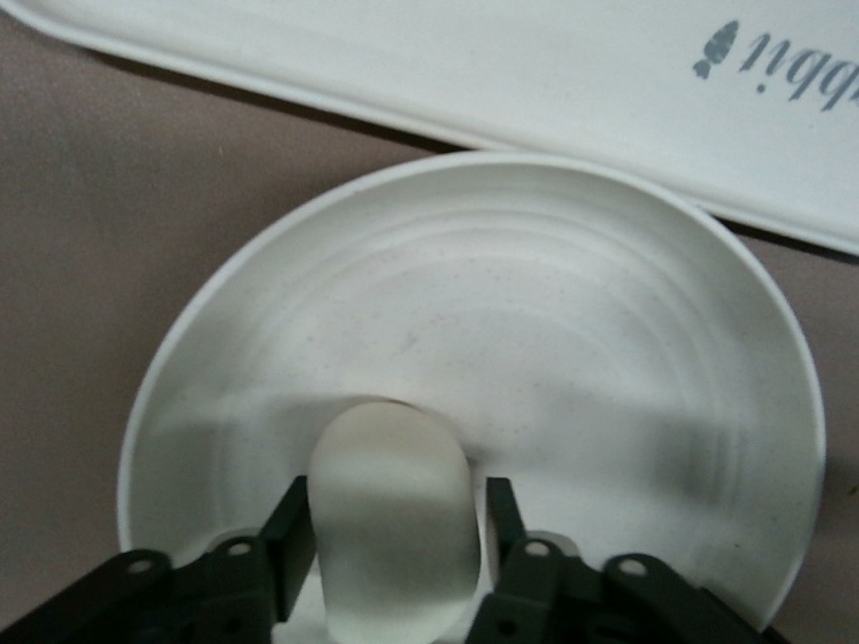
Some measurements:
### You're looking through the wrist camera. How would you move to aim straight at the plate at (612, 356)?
6.5cm to the right, then 5.4cm up

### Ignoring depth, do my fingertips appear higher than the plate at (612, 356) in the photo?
no

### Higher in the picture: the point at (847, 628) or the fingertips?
the fingertips

